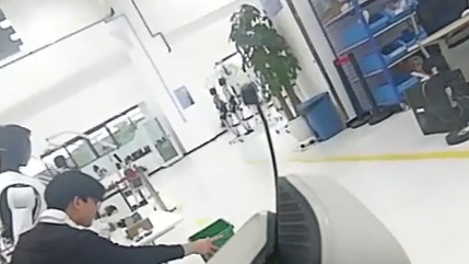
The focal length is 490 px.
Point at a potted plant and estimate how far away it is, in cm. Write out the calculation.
Position in the image: (261, 52)
Edge pixels: (239, 9), (299, 110)
Apparent size = sqrt((299 - 239)^2 + (110 - 9)^2) = 117 px
Actual size ≈ 133.6 cm
Depth = focal length * actual size / apparent size = 490 * 133.6 / 117 = 559.5 cm
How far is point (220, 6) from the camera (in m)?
7.049
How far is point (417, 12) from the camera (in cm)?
447.3
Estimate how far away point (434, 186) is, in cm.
298.9
